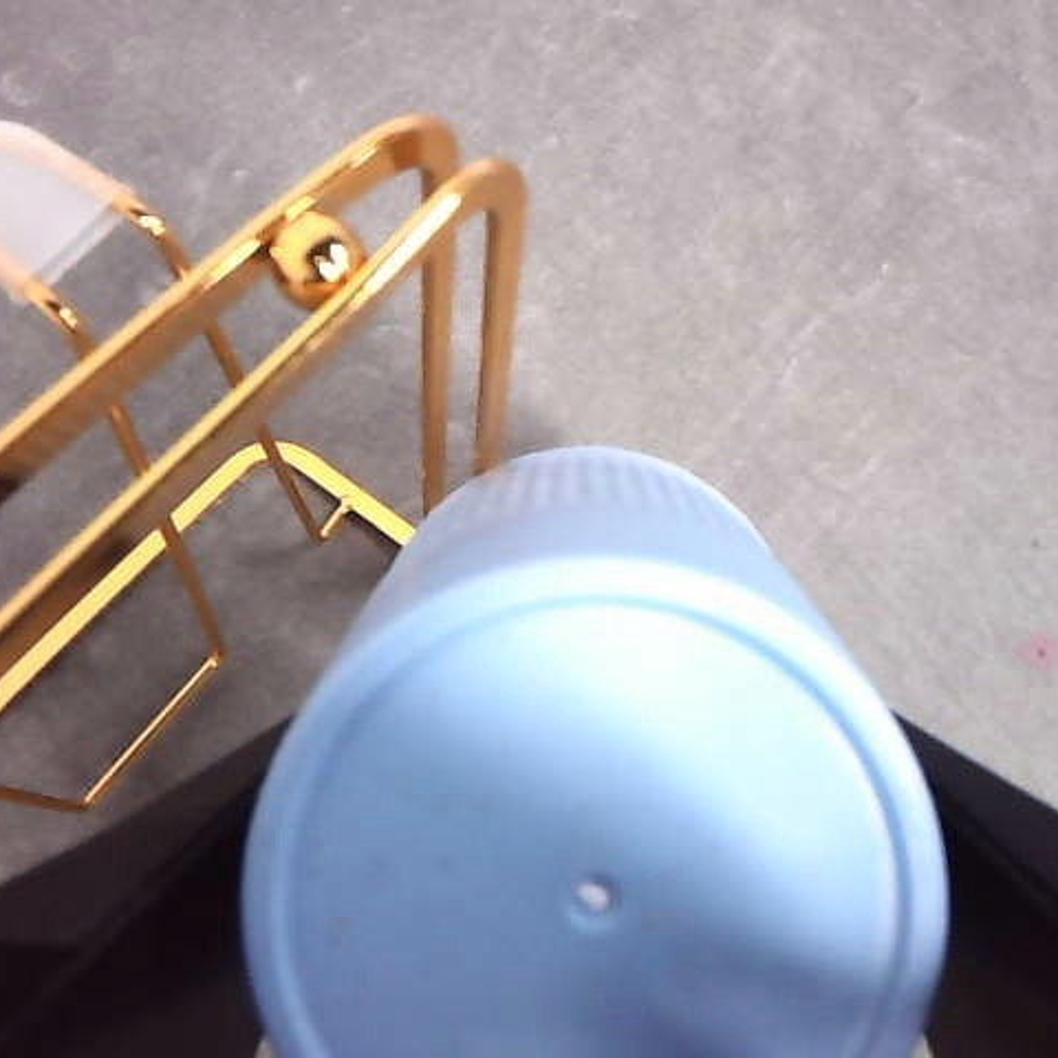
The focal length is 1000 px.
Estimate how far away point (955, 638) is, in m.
0.28
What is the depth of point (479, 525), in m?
0.10
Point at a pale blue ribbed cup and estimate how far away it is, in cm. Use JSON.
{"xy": [594, 803], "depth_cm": 8.3}
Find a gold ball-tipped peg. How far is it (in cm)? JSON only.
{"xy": [314, 252], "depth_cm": 10.9}
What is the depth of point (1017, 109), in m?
0.35
